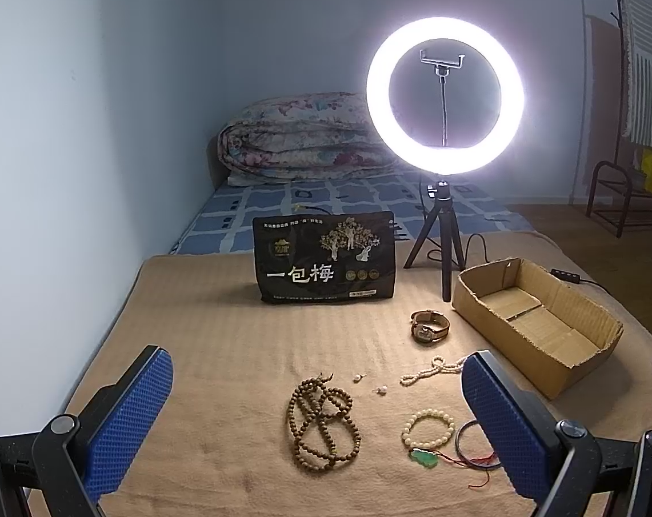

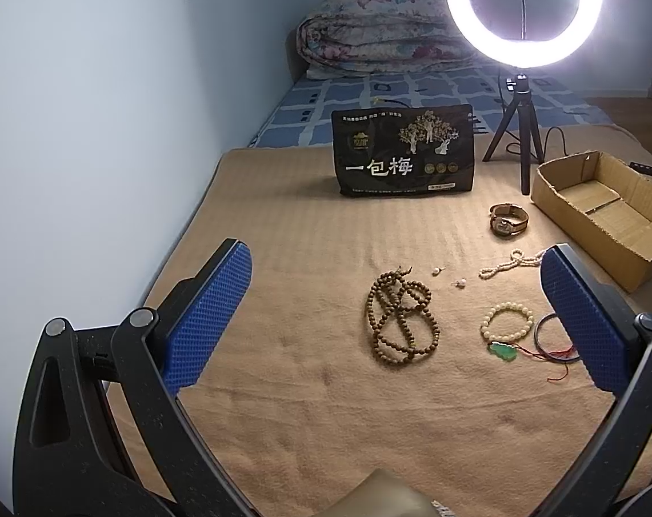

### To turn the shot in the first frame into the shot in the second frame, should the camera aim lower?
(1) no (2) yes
(2)

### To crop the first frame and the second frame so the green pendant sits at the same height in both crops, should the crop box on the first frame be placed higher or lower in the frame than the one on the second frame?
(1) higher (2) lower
(2)

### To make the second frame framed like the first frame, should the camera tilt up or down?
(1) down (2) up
(2)

